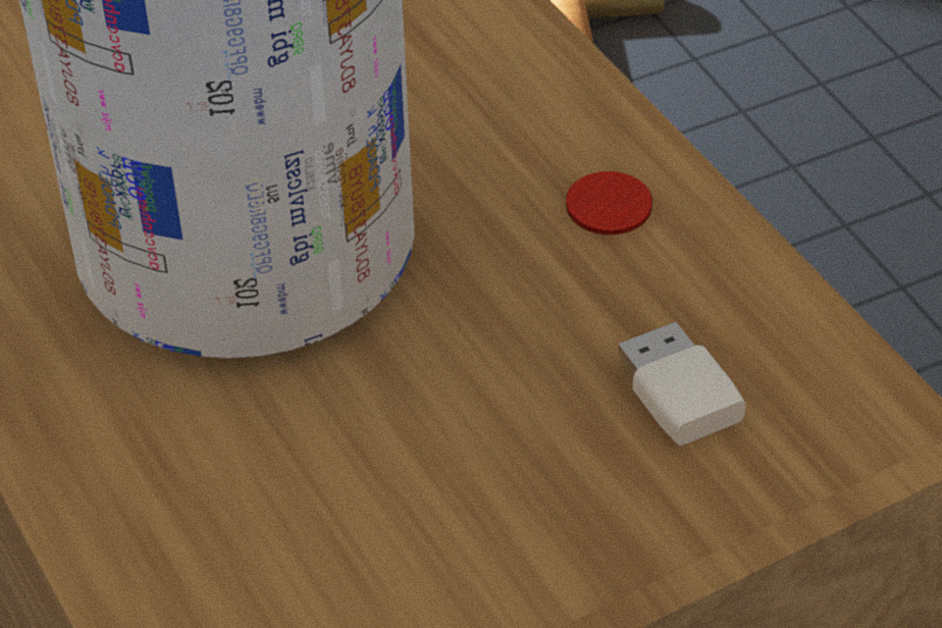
depth of the coin at (608, 203) ... 0.486 metres
depth to the plug at (681, 384) ... 0.440 metres
dist the surface at (586, 11) to the coin at (608, 203) ... 0.671 metres
